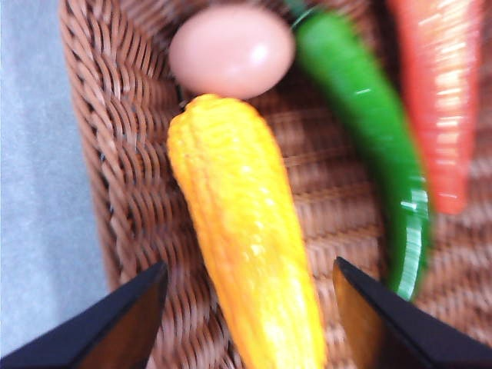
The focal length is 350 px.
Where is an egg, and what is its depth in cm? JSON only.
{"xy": [231, 50], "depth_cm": 16.0}
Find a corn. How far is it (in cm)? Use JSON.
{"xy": [246, 308], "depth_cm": 14.0}
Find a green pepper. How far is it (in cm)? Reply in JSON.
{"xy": [369, 131], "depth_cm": 16.8}
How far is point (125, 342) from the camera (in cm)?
9.1
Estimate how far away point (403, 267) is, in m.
0.169
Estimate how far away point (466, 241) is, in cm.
18.3
